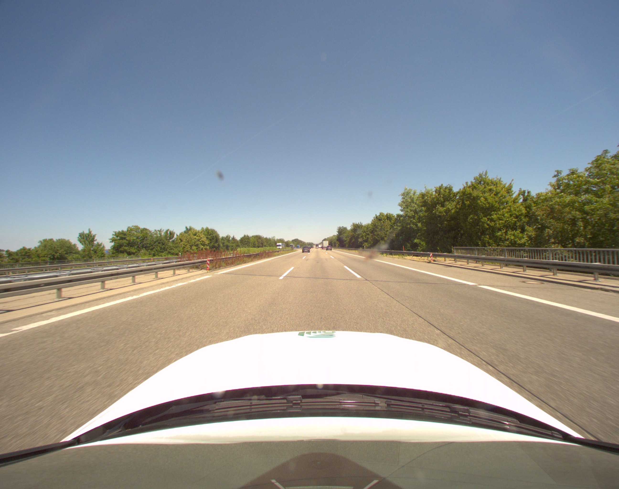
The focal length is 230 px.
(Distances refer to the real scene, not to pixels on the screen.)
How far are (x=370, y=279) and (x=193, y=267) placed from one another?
11.2 m

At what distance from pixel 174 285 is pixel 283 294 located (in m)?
4.89

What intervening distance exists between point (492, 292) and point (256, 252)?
78.9 ft

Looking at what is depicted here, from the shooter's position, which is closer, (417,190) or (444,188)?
(444,188)

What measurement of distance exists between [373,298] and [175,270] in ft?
41.6

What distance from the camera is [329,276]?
35.5ft

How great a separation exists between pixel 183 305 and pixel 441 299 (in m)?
6.83

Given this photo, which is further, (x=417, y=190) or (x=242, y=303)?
(x=417, y=190)

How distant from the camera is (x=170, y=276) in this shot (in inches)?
444

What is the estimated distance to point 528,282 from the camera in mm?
8588

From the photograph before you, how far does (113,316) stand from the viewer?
510cm

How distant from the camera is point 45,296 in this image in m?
6.97

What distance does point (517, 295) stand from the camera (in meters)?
6.48

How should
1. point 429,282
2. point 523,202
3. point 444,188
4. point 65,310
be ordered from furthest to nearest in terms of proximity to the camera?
point 444,188
point 523,202
point 429,282
point 65,310

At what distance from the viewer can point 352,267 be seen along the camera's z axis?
15228 mm

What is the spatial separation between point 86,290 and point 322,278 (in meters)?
8.52

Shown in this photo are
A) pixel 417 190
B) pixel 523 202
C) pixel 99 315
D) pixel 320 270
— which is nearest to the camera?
pixel 99 315

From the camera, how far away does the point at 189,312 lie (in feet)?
17.4

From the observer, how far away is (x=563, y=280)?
828cm

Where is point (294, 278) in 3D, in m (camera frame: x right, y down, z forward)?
(-0.90, 1.61, 10.79)

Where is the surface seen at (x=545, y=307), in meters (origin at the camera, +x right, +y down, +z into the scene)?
(5.30, 1.45, 5.31)

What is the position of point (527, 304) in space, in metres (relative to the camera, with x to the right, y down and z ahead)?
(5.14, 1.46, 5.57)

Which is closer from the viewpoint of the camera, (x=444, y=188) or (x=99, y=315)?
(x=99, y=315)
